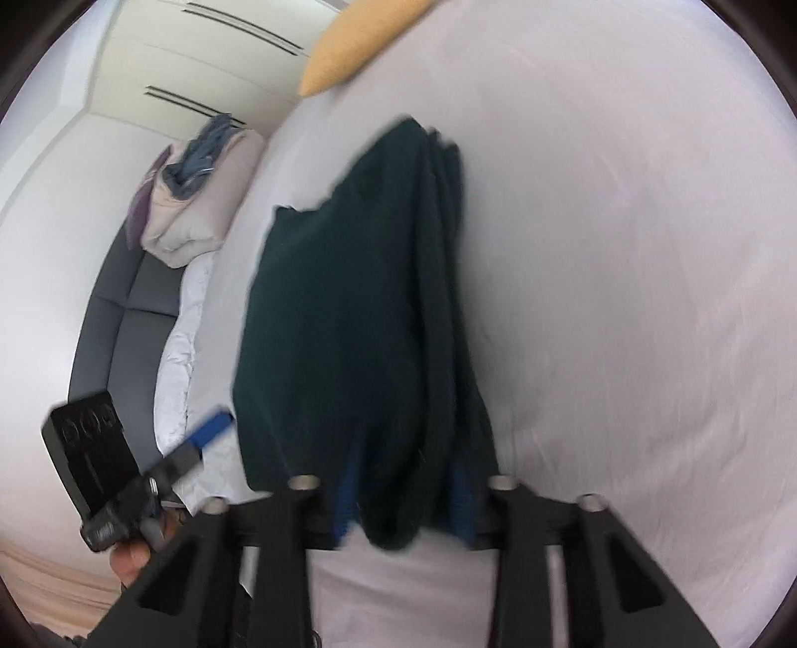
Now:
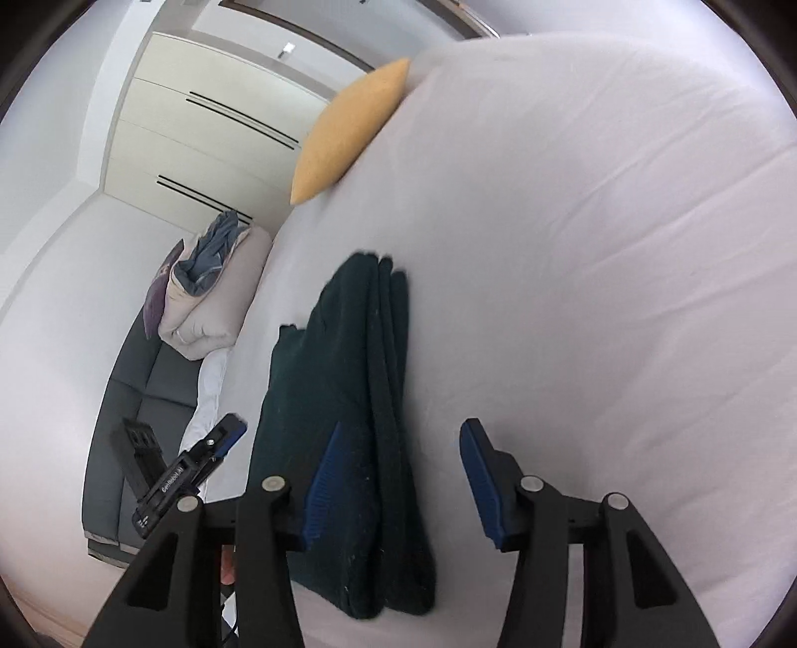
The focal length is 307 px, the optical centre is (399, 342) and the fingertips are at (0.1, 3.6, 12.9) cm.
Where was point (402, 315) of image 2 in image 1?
[457, 188]
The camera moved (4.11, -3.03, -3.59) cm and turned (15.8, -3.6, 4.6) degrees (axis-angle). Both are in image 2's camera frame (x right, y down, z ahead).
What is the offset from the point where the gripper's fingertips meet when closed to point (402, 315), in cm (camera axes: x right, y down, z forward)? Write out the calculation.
Match in image 1: (457, 188)
Lens distortion: significant, but it mostly cancels in the depth
Without the rotation = (457, 188) rotated by (-15.8, 3.6, -4.6) degrees = (463, 278)
Shift in x = 463 − 402 = 61 px
Pixels from centre = 463 − 399 = 64 px
Depth = (focal length × move right − pixels from centre × move ahead) / shift = (307 × 4.11 − 64 × (-3.59)) / 61 = (1261.77 − (-229.76)) / 61 = 1491.53 / 61 = 24.5 cm
Right of the camera = (x − centre x) × depth / focal length = (402 − 399) × 24.5 / 307 = 0.2 cm
Down from the camera = (y − centre y) × depth / focal length = (315 − 342) × 24.5 / 307 = -2.2 cm
Offset = (right, down, depth) − fingertips = (0.2, -2.2, 24.5) − (0.1, 3.6, 12.9) = (0.1, -5.8, 11.6) cm
If I closed now, would that point be between the fingertips? no
